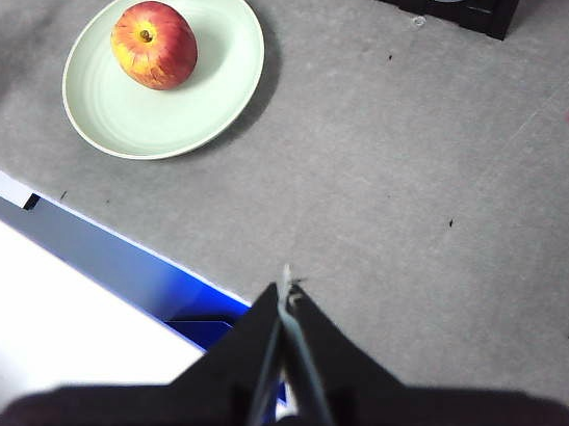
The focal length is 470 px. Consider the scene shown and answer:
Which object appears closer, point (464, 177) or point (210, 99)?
point (464, 177)

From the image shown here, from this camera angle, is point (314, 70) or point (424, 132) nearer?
point (424, 132)

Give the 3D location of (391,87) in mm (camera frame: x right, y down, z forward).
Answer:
(97, -113, 422)

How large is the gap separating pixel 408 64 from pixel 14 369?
431 mm

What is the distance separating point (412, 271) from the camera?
0.37m

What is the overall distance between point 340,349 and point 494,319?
0.977 feet

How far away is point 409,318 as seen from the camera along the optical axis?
14.11 inches

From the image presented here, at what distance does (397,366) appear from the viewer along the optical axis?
0.35 metres

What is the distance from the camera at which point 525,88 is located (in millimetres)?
399

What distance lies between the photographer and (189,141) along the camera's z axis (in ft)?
1.40

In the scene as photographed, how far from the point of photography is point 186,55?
0.42 meters

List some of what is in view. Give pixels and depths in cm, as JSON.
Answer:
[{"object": "green plate", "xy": [205, 73], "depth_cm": 45.7}, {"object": "apple", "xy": [154, 45], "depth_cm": 40.1}]

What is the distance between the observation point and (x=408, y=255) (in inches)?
14.69

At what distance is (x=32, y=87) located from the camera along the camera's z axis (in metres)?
0.49

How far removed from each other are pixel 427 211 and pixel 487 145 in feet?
0.25

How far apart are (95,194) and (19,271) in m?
0.09

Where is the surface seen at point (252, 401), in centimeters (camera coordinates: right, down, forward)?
(-0.5, 3.2, 8.1)

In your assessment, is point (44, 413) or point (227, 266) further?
point (227, 266)
